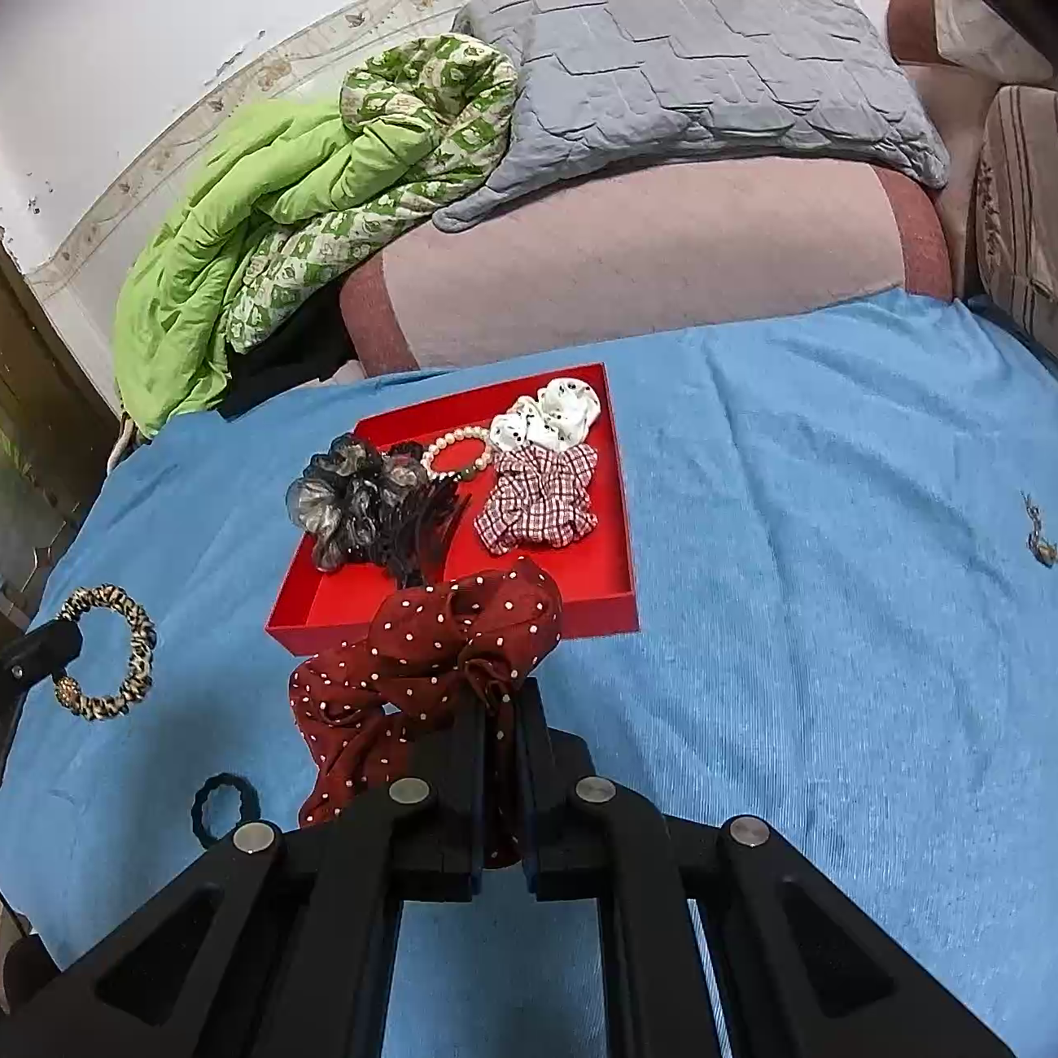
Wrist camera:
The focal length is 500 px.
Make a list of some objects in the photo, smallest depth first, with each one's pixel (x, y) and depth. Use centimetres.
black hair scrunchie: [250, 810], 25.4 cm
plaid scrunchie: [539, 495], 32.1 cm
white scrunchie: [564, 412], 34.5 cm
red box: [313, 611], 35.1 cm
brown striped cushion: [664, 247], 43.2 cm
green blanket: [288, 197], 48.6 cm

